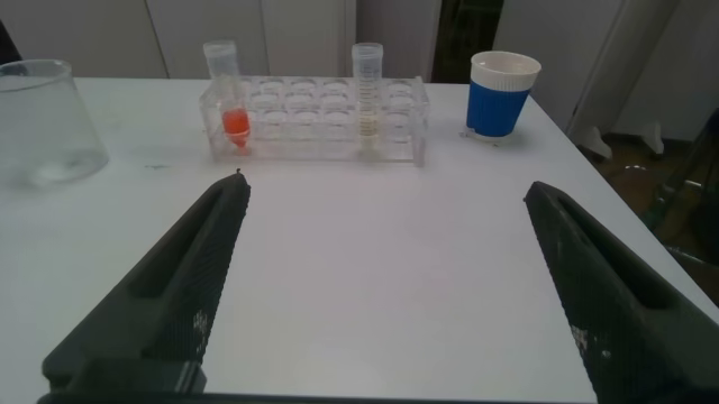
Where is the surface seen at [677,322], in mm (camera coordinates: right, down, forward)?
(64, 23, 71)

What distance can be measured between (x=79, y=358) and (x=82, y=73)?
1.575 metres

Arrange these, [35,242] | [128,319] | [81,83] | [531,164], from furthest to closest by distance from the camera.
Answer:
[81,83] → [531,164] → [35,242] → [128,319]

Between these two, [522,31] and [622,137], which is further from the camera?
[622,137]

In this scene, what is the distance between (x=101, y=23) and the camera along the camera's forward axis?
121.1cm

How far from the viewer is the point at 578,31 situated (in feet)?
4.458

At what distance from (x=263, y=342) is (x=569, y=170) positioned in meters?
0.374

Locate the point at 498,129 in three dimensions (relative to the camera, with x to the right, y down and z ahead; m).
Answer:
(0.173, -0.094, 0.446)

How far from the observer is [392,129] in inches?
15.92

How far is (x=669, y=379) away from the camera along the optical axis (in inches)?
2.56

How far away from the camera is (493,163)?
1.389ft

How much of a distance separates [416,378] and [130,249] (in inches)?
10.13

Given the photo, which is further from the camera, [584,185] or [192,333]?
[584,185]

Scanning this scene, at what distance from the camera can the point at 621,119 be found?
179.0 centimetres

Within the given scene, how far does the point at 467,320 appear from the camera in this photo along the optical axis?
263mm

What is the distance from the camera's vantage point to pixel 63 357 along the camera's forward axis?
6.4cm

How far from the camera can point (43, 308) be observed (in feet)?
0.880

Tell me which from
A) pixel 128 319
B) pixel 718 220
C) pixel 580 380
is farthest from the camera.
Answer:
pixel 718 220

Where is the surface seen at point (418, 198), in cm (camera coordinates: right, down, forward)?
(6.2, -0.8, 37.1)

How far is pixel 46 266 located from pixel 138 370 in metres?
0.322

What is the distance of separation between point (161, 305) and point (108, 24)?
1.540 m

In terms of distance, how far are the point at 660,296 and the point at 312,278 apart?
239 millimetres

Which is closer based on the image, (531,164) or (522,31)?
(531,164)
